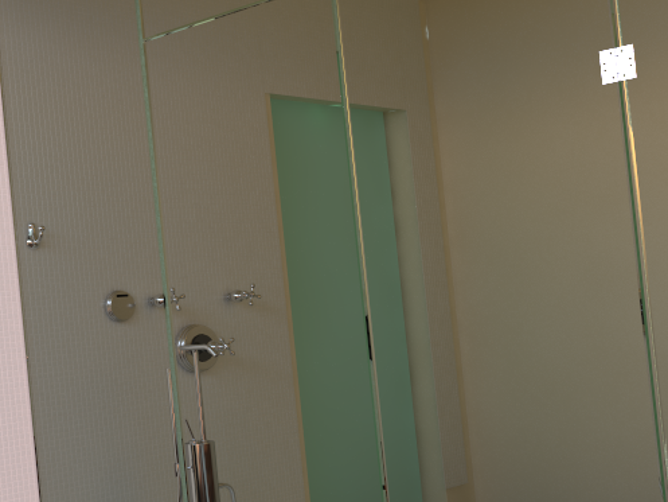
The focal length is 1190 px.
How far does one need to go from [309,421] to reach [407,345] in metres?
0.36

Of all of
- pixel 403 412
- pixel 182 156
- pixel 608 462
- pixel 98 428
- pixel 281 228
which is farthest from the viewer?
pixel 98 428

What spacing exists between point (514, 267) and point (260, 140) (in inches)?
31.3

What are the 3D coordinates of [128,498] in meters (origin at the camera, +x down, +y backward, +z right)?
(0.72, -3.39, -0.59)

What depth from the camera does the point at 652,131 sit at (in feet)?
7.83

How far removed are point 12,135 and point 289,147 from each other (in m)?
1.15

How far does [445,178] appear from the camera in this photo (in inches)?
106

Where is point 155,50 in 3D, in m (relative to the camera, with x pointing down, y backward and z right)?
(-0.55, -3.28, -0.49)

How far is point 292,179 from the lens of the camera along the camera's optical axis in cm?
297

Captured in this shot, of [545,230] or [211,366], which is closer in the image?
[545,230]

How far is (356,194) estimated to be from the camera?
2.84m

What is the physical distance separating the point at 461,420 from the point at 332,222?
22.6 inches

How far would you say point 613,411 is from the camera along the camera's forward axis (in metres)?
2.44

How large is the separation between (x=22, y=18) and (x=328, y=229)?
54.7 inches

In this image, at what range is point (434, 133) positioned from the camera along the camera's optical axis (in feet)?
8.86

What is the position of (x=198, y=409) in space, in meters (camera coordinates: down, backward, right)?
(0.43, -3.19, -0.37)

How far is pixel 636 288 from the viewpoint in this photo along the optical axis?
2.41 m

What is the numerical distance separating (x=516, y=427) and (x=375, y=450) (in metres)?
0.39

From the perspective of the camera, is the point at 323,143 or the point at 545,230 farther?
the point at 323,143

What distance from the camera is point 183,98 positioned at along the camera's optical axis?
321 centimetres

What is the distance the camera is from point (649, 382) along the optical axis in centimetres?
240

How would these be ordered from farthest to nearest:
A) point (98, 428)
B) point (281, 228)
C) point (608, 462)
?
point (98, 428) > point (281, 228) > point (608, 462)
